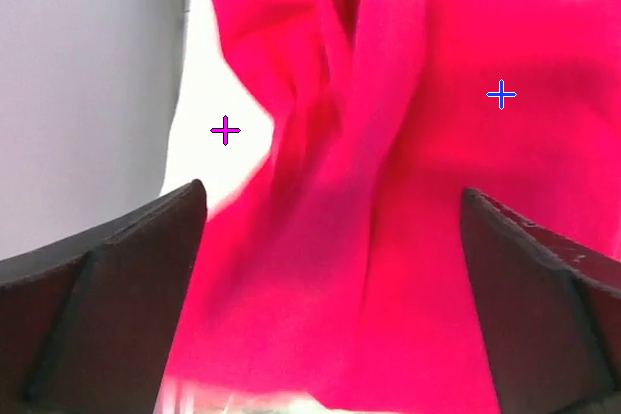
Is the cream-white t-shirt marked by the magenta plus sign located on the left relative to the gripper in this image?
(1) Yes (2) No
1

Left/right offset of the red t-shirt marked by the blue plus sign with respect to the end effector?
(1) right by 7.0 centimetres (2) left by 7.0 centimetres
1

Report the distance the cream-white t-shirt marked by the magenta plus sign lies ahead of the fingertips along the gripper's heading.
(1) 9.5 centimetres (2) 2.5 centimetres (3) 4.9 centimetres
1

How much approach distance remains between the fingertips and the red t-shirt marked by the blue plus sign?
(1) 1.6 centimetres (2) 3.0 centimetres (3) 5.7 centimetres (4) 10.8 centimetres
3

